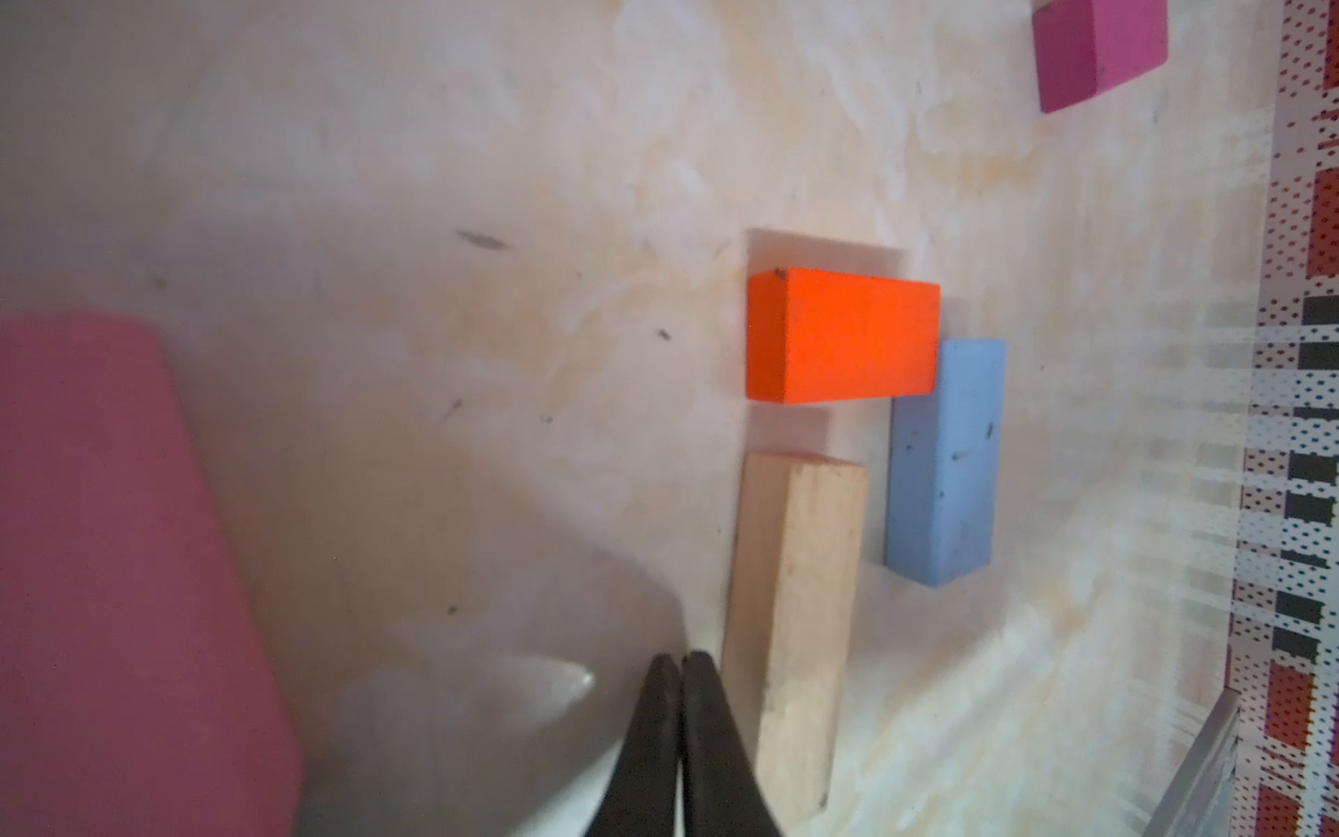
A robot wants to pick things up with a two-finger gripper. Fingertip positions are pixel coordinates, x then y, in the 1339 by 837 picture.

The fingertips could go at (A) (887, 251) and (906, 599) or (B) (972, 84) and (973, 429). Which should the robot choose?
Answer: A

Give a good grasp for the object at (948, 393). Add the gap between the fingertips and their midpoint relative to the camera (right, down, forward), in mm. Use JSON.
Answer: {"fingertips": [[891, 252], [895, 603]], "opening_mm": 88, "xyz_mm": [57, 6, 123]}

